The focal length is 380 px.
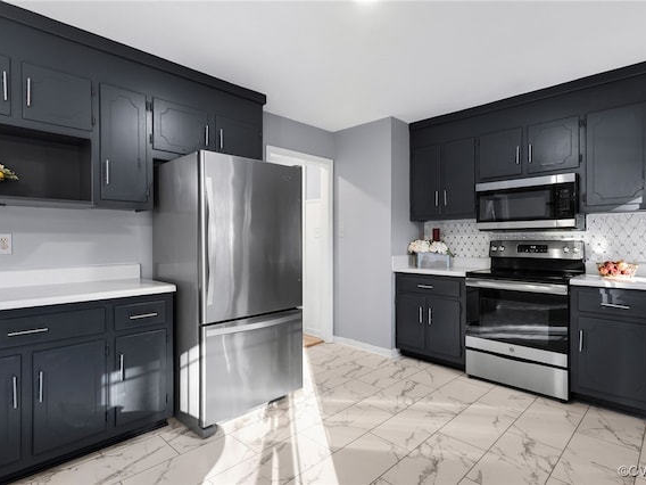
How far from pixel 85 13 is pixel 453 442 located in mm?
3280

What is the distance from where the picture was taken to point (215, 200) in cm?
241

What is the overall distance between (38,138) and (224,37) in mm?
1344

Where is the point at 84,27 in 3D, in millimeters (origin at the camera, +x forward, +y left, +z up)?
(2290, 1441, 1297)

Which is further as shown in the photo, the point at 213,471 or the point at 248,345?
the point at 248,345

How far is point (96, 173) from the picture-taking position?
241 cm

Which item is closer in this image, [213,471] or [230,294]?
[213,471]

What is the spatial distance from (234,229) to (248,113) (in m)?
1.22

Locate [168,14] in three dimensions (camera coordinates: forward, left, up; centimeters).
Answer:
(213, 87, 128)

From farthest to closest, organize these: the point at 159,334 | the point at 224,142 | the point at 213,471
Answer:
1. the point at 224,142
2. the point at 159,334
3. the point at 213,471

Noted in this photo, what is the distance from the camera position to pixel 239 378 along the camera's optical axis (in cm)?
254

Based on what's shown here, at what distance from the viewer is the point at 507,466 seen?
6.68 feet

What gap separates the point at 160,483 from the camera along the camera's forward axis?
189cm

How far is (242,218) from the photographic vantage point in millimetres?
2556

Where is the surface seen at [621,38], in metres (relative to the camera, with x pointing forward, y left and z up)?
(2.36, -1.88, 1.28)

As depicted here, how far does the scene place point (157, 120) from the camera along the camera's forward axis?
2.67 meters

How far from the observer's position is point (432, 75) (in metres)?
2.91

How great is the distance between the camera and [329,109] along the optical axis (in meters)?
3.64

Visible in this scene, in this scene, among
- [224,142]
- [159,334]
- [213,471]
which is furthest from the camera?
[224,142]

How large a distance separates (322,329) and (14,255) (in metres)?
3.07

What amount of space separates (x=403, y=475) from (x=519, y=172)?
2654 millimetres

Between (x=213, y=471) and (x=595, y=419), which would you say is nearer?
(x=213, y=471)

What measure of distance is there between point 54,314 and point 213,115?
5.83 feet
